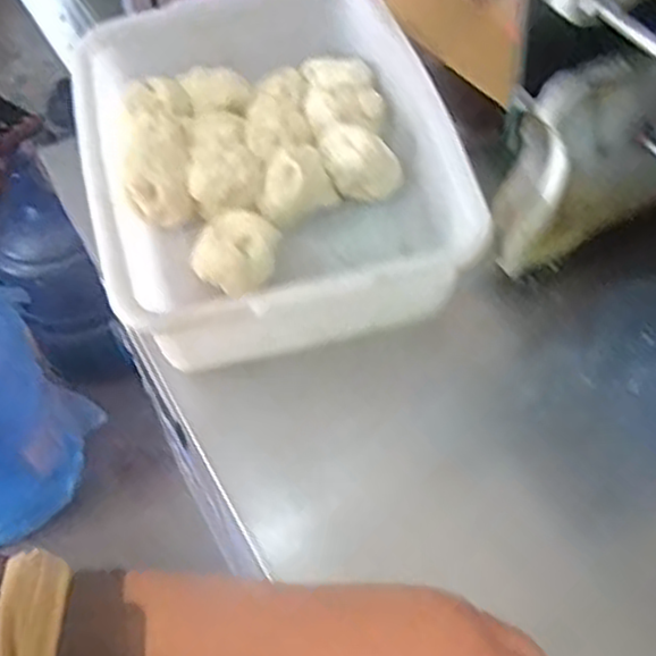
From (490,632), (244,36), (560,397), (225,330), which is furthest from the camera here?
(244,36)

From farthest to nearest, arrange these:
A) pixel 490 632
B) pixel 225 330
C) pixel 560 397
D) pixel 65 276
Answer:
pixel 65 276, pixel 560 397, pixel 225 330, pixel 490 632

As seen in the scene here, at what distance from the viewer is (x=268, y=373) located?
2.841 feet

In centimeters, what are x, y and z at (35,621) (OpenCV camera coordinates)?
(-10.5, 10.6, 28.6)

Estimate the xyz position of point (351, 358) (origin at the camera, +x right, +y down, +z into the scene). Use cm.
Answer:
(2.5, 3.3, 88.1)

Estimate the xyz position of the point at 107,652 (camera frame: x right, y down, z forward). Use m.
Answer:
(-0.080, 0.118, 0.289)

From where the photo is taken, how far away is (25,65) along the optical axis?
95.44 inches

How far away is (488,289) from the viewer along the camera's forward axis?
69.9 centimetres

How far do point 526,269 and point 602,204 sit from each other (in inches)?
2.83

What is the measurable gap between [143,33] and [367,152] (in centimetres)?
24.2

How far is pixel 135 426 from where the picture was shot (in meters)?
1.523

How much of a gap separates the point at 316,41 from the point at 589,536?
497 mm

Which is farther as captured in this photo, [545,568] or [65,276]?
[65,276]

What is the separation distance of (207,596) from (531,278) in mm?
434

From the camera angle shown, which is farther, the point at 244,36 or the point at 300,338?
the point at 244,36

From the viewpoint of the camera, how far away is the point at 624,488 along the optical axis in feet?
1.919

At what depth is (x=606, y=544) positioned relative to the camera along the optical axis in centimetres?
58.1

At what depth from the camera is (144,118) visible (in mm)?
723

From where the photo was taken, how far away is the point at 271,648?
0.972 ft

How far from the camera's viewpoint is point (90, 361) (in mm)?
1470

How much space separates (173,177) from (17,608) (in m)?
0.452

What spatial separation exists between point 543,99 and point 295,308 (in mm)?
204

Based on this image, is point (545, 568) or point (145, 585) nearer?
point (145, 585)
